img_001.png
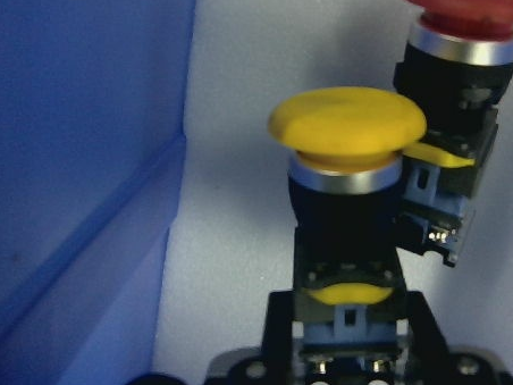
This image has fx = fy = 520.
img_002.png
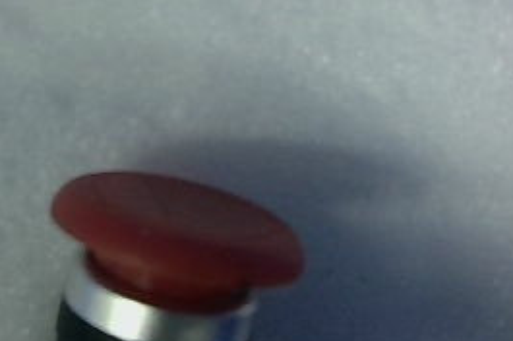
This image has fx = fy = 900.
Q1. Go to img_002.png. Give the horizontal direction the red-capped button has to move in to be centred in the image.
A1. right

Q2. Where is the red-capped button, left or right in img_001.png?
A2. right

